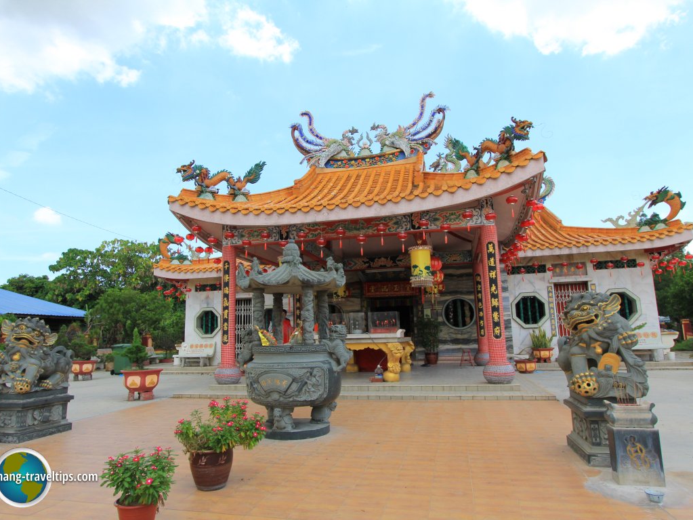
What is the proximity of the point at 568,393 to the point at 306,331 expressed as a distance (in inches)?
197

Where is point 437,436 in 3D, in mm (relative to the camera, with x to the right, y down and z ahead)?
(1033, 2007, 5057)

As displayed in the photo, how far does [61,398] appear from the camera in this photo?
221 inches

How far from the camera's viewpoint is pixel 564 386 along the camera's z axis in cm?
839

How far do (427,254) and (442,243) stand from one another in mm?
3406

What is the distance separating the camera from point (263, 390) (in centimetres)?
507

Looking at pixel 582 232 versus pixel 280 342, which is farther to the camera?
pixel 582 232

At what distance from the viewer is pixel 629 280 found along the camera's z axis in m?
11.9

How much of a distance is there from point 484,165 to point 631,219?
6261 mm

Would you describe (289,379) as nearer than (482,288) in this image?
Yes

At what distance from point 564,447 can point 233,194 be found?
7.84 metres

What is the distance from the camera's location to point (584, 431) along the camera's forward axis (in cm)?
409

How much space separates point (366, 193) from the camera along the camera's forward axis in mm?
9396

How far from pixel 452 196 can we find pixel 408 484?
5.60 metres

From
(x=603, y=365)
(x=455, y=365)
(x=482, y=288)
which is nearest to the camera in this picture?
(x=603, y=365)

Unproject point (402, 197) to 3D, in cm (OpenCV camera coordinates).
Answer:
(103, -115, 818)

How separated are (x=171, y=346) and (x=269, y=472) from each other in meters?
18.7

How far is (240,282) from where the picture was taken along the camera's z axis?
5718 millimetres

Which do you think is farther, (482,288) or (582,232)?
(582,232)

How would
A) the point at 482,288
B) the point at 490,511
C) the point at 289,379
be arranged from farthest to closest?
1. the point at 482,288
2. the point at 289,379
3. the point at 490,511

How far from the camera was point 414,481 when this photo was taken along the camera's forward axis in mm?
3617

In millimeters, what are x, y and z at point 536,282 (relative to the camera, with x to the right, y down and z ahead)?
(5251, 616, 12421)

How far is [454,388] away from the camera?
307 inches
